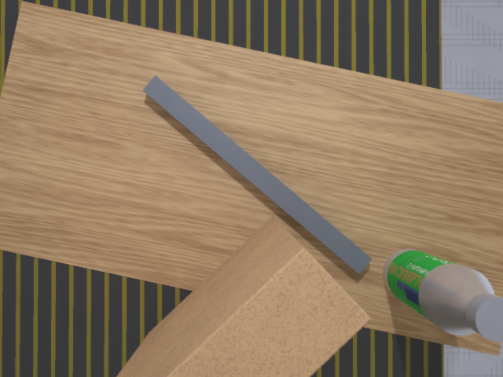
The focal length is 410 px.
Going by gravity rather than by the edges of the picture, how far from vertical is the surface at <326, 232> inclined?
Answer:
~90°
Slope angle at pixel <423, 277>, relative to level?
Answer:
~90°
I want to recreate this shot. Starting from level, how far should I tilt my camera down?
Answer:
~89°
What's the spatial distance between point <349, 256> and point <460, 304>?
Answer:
~5.2 inches
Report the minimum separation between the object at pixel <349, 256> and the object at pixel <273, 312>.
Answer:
~0.5 inches
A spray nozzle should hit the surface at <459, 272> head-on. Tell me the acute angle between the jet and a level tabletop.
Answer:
~25°
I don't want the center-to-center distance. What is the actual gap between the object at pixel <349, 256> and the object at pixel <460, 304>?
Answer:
~0.8 inches
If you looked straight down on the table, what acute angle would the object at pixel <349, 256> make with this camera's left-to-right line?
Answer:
~40°
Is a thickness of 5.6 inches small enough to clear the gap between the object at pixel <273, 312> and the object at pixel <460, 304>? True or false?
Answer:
false
